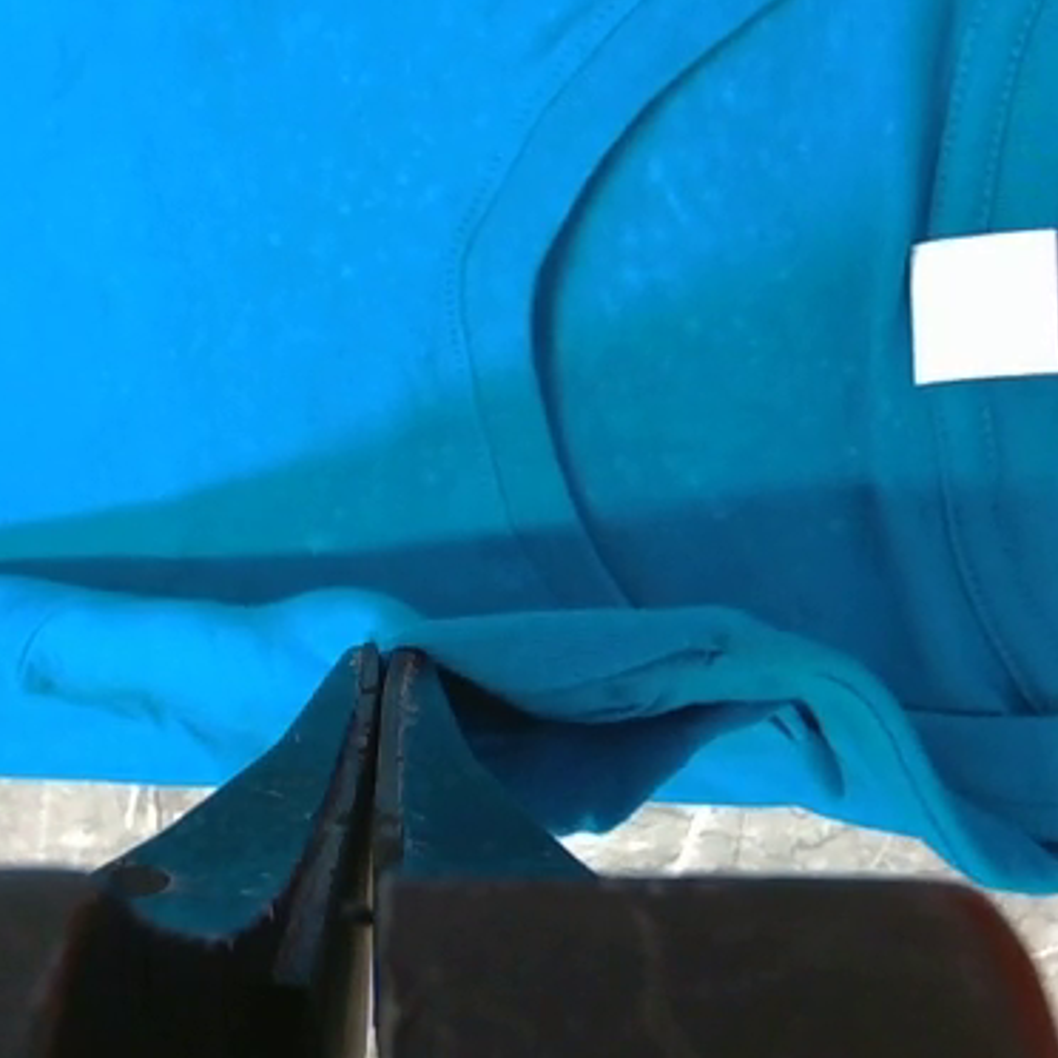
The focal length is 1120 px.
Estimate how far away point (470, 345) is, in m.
0.249
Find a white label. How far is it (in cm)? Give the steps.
Location: (982, 291)
Opposite edges: (983, 236), (990, 378)
Span in pixels = √((990 - 983)² + (378 - 236)²) = 142 px
Actual span ≈ 2.5 cm
Distance = focal length × actual span / span in pixels = 1120 × 2.5 / 142 = 19.7 cm
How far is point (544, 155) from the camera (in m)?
0.230
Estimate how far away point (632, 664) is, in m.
0.153
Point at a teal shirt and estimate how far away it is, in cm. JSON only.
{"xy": [78, 297], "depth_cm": 30.1}
